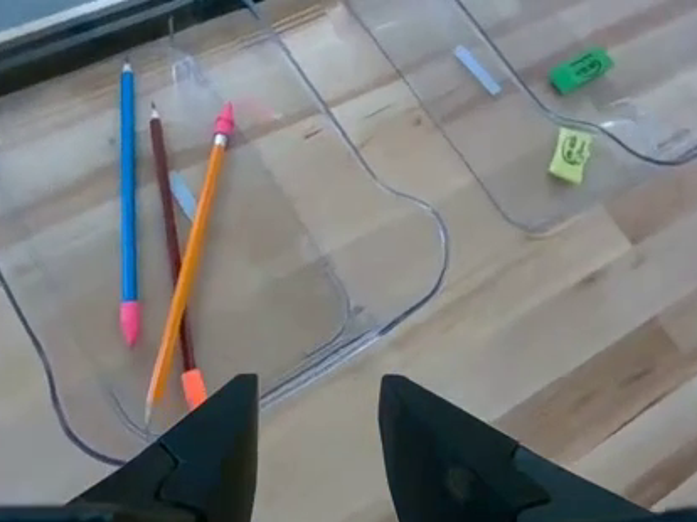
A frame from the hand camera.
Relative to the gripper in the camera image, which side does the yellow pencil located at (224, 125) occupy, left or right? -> left
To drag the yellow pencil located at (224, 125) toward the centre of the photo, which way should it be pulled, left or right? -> right
